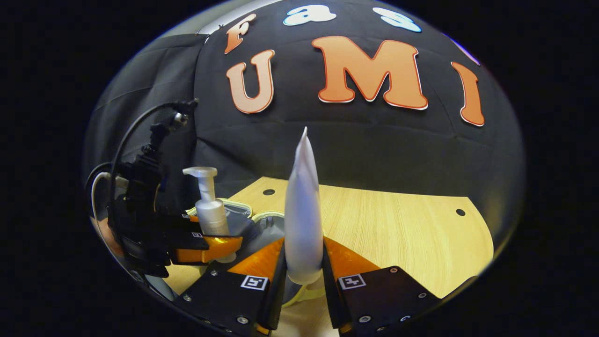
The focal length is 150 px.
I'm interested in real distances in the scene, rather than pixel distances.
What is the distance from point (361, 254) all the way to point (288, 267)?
1.003 ft

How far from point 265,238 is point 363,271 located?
35.6 centimetres

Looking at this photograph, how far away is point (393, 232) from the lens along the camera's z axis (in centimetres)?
35.9

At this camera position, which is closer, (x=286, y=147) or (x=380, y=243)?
(x=380, y=243)

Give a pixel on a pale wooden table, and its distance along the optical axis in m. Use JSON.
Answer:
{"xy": [398, 230], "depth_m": 0.363}

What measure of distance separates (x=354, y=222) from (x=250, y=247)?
1.046 feet

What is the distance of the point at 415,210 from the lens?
0.425m

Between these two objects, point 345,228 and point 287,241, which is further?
point 345,228

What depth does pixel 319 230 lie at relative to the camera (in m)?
0.103

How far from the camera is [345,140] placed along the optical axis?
1.653 ft

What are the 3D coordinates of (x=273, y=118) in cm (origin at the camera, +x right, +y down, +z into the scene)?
(-11.2, -25.0, 56.3)

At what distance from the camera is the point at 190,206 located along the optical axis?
0.675 metres

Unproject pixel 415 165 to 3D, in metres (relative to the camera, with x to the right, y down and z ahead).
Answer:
(0.415, -0.032, 0.436)

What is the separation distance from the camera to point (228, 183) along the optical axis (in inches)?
34.54

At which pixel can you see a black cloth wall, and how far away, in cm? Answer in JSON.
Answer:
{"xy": [374, 145], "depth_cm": 46.8}

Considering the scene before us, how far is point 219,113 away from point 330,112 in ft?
1.901

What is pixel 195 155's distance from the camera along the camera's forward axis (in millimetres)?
797

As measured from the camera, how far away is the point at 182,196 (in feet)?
2.039

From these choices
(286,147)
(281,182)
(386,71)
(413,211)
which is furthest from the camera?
(281,182)
